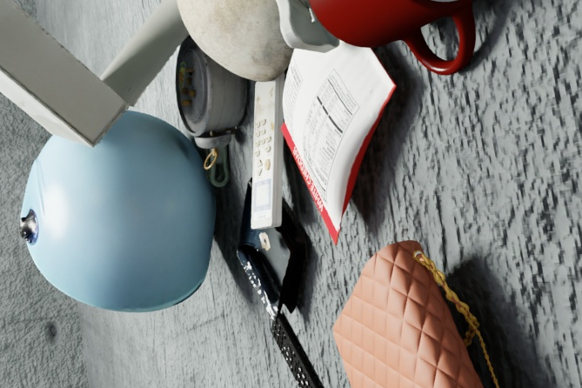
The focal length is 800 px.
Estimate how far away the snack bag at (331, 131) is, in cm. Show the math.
Endpoints: (345, 43), (334, 242)
True size ≈ 14.4 cm
Apparent size = √((345 − 334)² + (242 − 43)²) = 199 px
Depth = focal length × true size ÷ apparent size = 800 × 14.4 ÷ 199 = 57.9 cm
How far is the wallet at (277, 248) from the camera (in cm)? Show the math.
Endpoints: (287, 204), (268, 312)
True size ≈ 10.2 cm
Apparent size = √((287 − 268)² + (312 − 204)²) = 110 px
Depth = focal length × true size ÷ apparent size = 800 × 10.2 ÷ 110 = 74.2 cm
